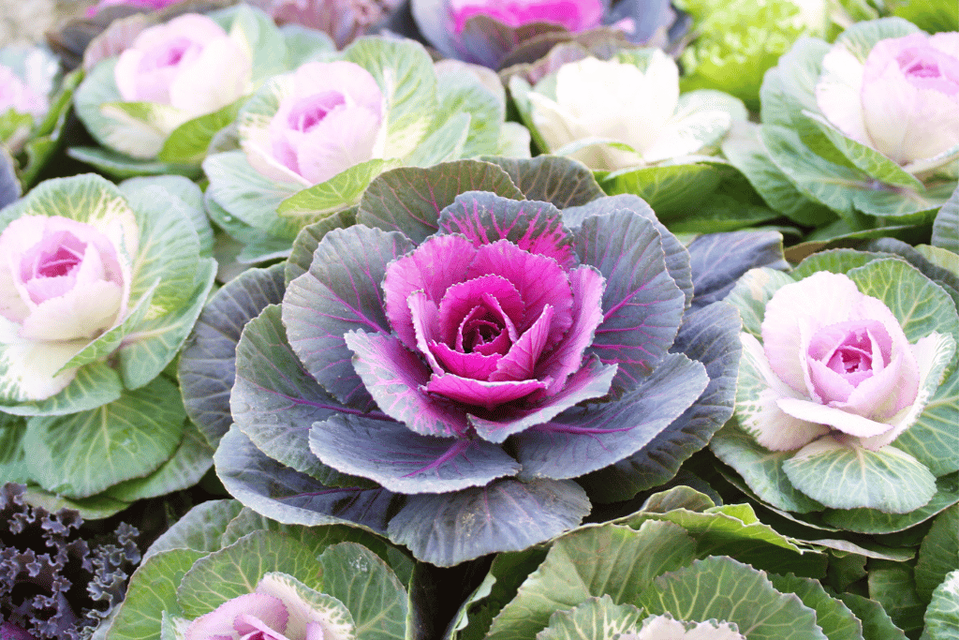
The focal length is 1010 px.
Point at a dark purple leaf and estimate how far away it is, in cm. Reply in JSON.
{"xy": [407, 455], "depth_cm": 49.4}
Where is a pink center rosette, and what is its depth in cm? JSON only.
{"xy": [319, 126], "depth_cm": 63.5}
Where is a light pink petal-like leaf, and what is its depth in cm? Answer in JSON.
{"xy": [550, 404], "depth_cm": 48.2}
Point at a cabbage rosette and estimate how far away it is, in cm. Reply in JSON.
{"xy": [468, 358], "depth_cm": 47.4}
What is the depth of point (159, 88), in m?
0.805
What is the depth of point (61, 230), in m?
0.621
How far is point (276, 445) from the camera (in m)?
0.493
